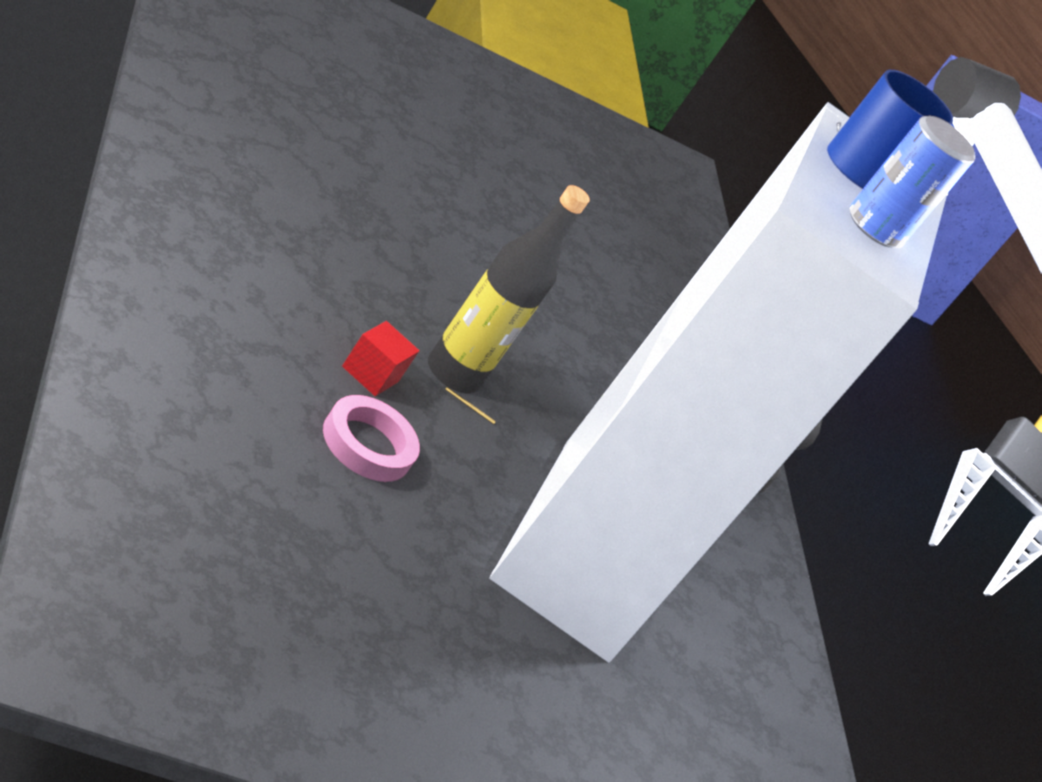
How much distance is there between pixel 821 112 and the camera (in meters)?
2.027

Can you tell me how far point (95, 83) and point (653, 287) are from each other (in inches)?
55.27

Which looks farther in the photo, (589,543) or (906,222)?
(589,543)

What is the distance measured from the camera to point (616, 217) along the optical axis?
2.843 m

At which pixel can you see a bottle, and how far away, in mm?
[504, 300], 2206 mm

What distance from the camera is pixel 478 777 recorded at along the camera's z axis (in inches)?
72.23

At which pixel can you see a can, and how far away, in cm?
(912, 182), 178.9 cm

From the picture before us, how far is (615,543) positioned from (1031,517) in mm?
2607

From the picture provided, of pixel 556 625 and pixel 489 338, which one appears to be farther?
pixel 489 338

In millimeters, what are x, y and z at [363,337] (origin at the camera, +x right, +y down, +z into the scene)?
(-185, -63, 2173)

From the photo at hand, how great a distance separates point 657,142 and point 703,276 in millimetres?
1000

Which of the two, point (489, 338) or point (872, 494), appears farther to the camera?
point (872, 494)

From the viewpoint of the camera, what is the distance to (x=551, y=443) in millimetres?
2316

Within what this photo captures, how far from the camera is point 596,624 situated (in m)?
2.049

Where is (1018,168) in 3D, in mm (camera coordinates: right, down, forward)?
(601, -268, 2228)

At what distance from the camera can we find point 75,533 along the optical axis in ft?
5.858

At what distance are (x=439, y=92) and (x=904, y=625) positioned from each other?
1574 mm

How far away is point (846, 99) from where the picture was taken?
561.9 cm

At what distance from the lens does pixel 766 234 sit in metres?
1.779
